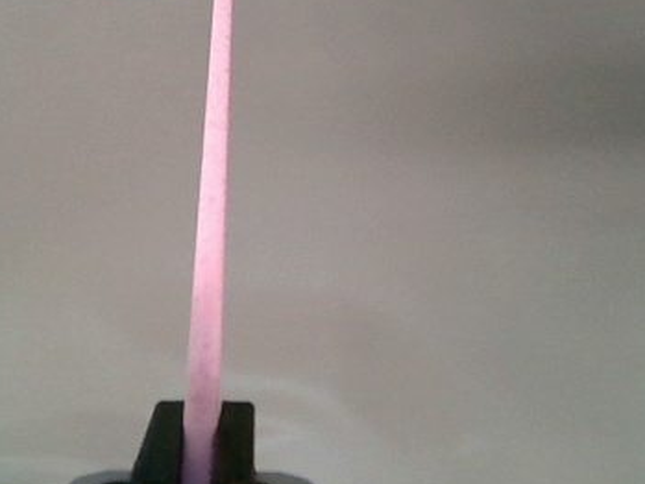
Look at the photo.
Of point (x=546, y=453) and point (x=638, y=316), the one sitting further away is point (x=546, y=453).
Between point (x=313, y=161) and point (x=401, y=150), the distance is 5.9 cm.
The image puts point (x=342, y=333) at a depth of 57.3 cm.
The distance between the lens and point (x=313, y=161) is 47.9 cm.
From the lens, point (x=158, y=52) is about 43.7 cm away.
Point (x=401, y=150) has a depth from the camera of 47.1 cm.
